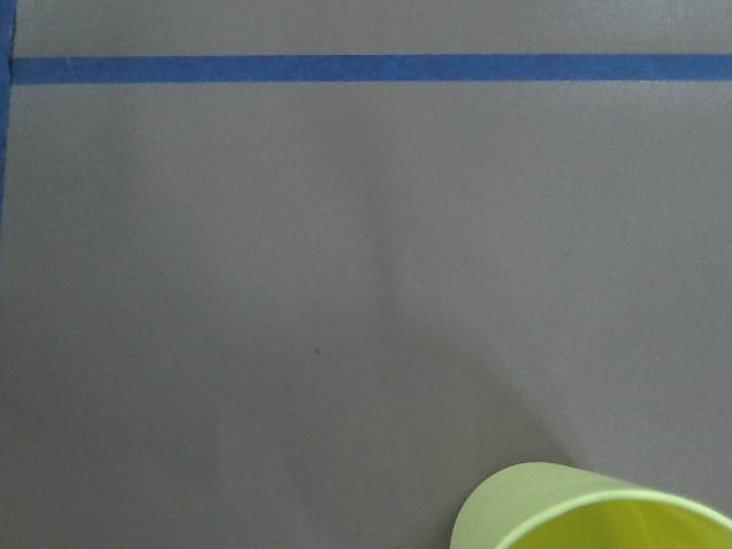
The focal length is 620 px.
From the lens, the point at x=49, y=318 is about 216 millimeters away.
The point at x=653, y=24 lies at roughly 217 millimeters from the camera.
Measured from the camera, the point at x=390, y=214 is 215 millimeters away.
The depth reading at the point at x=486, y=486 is 196 millimeters.
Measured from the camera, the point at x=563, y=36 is 218 millimeters away.
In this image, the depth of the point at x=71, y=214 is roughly 219 millimeters.
